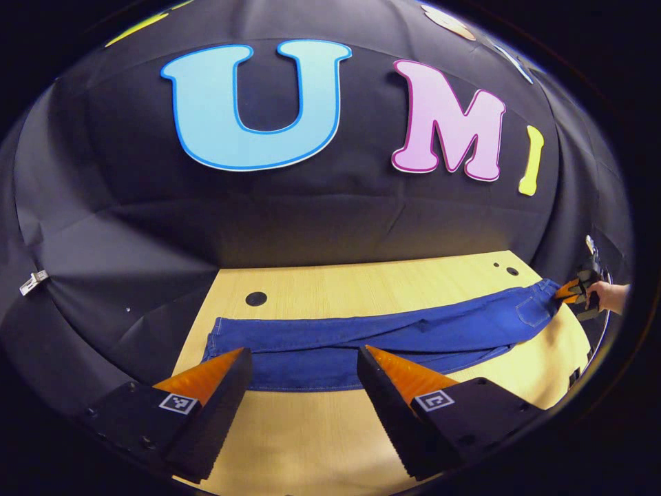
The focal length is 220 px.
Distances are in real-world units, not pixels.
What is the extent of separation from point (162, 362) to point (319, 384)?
0.509m

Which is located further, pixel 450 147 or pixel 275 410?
pixel 450 147

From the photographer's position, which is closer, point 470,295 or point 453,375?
point 453,375

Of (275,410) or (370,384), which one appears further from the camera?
(275,410)

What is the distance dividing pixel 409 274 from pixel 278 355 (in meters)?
0.426

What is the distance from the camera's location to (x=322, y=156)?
356 mm

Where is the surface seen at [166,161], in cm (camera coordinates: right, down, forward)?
(-29.3, -18.6, 29.3)

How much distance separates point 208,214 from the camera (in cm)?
41.3

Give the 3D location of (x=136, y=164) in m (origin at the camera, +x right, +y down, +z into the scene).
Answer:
(-0.367, -0.191, 0.273)

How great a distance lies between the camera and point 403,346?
38.2 cm

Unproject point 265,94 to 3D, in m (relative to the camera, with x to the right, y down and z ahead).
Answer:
(-0.092, -0.280, 0.259)

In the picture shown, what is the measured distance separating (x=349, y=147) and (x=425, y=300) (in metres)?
0.432

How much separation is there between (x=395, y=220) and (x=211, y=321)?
0.508m

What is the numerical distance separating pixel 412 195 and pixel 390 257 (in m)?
0.233

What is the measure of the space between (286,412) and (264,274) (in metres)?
0.429

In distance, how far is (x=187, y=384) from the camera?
2.83 inches

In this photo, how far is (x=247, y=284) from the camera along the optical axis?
56.8cm

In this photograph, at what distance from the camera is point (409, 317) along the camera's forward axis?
1.489 ft

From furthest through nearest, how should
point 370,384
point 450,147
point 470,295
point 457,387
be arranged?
point 470,295 > point 450,147 > point 370,384 > point 457,387

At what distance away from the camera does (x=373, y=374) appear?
108 millimetres

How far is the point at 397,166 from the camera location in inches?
15.22

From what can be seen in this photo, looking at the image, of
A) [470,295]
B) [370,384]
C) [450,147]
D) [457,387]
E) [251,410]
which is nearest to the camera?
[457,387]

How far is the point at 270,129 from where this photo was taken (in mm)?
302
